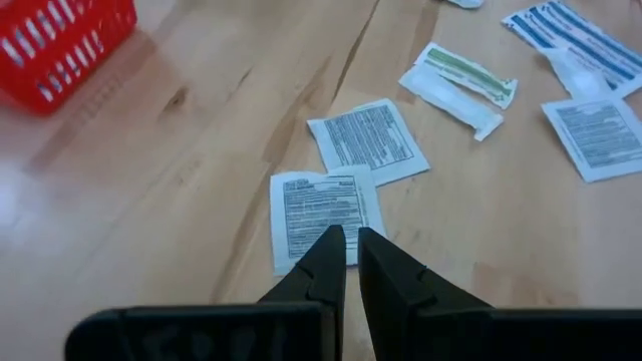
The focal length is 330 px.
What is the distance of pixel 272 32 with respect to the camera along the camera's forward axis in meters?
0.213

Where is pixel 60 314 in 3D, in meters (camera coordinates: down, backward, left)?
(0.052, -0.126, 0.103)

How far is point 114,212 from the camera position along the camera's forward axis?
14.8 cm

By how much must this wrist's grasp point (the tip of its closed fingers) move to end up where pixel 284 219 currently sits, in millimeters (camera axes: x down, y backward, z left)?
(-3, -38, 28)

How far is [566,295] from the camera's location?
133 millimetres

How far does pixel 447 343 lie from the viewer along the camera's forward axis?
0.151ft

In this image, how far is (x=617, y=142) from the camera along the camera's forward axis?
172 mm

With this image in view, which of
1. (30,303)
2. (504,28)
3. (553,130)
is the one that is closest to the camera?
(30,303)

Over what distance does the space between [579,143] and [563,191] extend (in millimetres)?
33

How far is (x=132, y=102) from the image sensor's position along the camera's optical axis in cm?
18.1

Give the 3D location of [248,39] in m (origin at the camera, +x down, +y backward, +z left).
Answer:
(-0.093, -0.209, 0.049)

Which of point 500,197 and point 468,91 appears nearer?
point 500,197

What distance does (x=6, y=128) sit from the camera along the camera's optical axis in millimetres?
170

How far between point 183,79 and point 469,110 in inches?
6.57

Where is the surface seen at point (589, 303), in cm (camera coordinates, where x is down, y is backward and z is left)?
(4.9, -13.2, -10.9)

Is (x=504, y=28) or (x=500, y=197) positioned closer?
(x=500, y=197)

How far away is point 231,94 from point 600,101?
212mm

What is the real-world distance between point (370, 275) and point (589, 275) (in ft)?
0.377

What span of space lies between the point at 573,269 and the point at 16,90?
0.266m

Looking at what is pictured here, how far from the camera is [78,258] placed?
0.451ft

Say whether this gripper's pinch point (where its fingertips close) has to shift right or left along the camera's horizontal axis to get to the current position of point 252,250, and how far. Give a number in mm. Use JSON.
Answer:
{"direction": "left", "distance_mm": 41}

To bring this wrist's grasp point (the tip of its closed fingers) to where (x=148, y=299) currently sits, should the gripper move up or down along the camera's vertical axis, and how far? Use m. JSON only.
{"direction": "down", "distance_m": 0.028}

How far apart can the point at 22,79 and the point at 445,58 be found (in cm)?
22.7

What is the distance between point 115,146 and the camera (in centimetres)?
16.6

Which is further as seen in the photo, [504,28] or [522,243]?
[504,28]

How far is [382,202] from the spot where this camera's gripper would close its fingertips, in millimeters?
48

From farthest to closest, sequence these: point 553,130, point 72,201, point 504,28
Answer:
point 504,28 > point 553,130 > point 72,201
